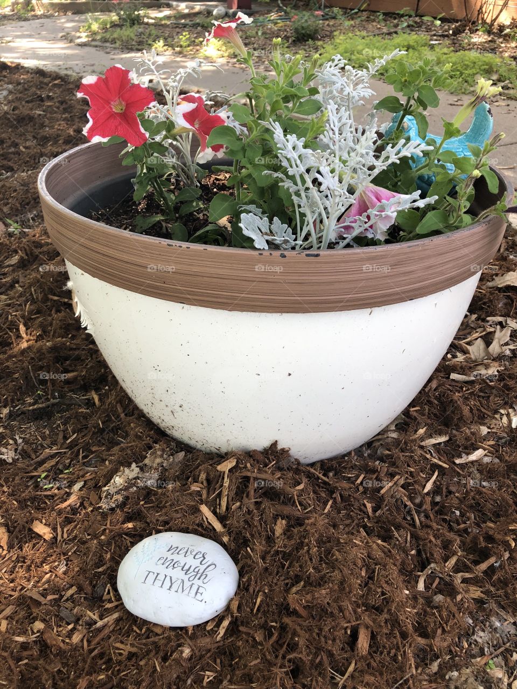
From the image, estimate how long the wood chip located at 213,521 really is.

4.0 cm

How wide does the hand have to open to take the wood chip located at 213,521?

0.8 cm

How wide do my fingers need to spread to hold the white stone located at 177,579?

9.9 cm

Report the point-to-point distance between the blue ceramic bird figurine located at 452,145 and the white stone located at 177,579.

46.5 cm

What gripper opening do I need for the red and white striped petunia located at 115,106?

6.4 cm

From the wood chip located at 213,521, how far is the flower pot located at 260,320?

20.1 cm

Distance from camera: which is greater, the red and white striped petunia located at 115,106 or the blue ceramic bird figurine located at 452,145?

the blue ceramic bird figurine

